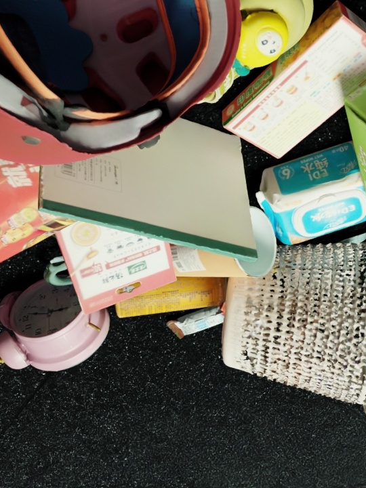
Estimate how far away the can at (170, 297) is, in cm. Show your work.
Endpoints: (115, 305), (224, 291)
Physical size ≈ 14.4 cm
Apparent size = √((224 - 115)² + (305 - 291)²) = 110 px
Focal length ≈ 620 px
Depth = focal length × physical size / apparent size = 620 × 14.4 / 110 = 81.2 cm
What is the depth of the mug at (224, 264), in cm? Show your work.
Endpoints: (176, 275), (273, 228)
Physical size ≈ 12.3 cm
Apparent size = √((273 - 176)² + (275 - 228)²) = 108 px
Depth = focal length × physical size / apparent size = 620 × 12.3 / 108 = 70.6 cm
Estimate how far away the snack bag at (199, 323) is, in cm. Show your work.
Endpoints: (168, 328), (224, 307)
Physical size ≈ 8.8 cm
Apparent size = √((224 - 168)² + (328 - 307)²) = 60 px
Depth = focal length × physical size / apparent size = 620 × 8.8 / 60 = 90.9 cm
